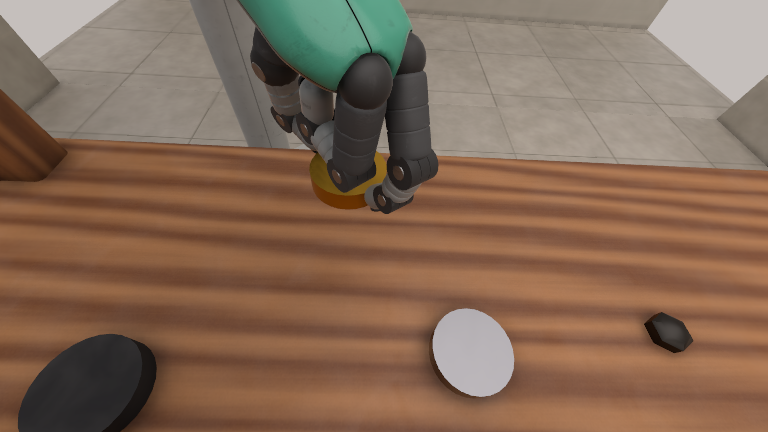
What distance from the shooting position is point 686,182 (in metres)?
0.418

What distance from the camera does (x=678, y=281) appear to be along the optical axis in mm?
323

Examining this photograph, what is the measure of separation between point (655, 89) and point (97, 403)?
10.526ft

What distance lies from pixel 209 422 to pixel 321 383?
0.086 meters

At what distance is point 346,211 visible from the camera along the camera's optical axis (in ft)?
1.151

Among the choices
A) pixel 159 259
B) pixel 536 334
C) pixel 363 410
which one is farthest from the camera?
pixel 159 259

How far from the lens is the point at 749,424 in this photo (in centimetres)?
24.7

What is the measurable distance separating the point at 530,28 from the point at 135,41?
10.743 feet

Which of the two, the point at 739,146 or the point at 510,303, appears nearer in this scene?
the point at 510,303

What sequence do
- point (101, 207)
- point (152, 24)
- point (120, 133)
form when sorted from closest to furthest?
point (101, 207), point (120, 133), point (152, 24)

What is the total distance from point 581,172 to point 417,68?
384mm

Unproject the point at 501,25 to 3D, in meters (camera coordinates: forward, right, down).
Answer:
(2.730, 1.094, -1.774)

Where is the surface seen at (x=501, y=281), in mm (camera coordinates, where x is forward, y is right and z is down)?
(310, 124, 69)

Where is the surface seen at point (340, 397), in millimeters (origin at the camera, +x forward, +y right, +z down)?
(241, -36, 149)

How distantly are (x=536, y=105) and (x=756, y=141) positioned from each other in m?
1.312

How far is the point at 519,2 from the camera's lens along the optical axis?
270.3 centimetres

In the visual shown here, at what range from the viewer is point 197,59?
2.061 m

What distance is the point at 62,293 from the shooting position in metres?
0.275

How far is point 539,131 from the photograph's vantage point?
5.974 ft

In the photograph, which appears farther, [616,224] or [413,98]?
[616,224]

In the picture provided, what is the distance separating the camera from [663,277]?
0.325 meters

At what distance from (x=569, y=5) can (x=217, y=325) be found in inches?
146.06

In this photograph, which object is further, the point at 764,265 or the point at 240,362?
the point at 764,265
